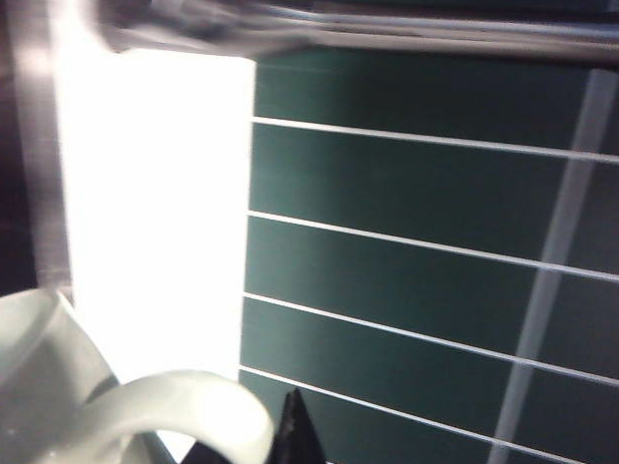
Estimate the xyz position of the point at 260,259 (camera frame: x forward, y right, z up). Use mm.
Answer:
(388, -42, -24)

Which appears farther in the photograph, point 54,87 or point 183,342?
point 183,342

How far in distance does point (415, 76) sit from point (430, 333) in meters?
0.193

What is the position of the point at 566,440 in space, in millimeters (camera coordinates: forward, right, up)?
(353, 201, -163)

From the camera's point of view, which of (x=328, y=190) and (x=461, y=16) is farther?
(x=328, y=190)

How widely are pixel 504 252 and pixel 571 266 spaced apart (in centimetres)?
4.3

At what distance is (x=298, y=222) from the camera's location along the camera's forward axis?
1.199 ft

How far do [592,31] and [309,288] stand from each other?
25.6 centimetres

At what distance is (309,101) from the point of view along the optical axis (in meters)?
0.340

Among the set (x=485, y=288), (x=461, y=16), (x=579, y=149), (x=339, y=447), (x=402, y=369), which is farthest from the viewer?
(x=339, y=447)

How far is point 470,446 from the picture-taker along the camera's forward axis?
0.374 metres

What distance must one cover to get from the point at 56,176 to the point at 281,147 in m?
0.156

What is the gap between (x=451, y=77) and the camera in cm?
30.2

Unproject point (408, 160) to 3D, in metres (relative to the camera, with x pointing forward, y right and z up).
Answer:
(0.322, 0.071, 0.051)

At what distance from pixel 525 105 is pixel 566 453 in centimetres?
27.2

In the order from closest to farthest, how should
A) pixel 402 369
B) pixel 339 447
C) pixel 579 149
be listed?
pixel 579 149 → pixel 402 369 → pixel 339 447

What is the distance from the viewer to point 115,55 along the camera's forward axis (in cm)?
29.8

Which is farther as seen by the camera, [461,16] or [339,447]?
[339,447]

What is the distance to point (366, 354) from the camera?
0.379 metres

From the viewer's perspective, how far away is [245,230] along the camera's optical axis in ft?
1.265

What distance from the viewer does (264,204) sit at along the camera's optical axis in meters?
0.372

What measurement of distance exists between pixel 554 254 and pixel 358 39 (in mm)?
198

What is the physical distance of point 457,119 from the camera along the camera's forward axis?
1.011 ft
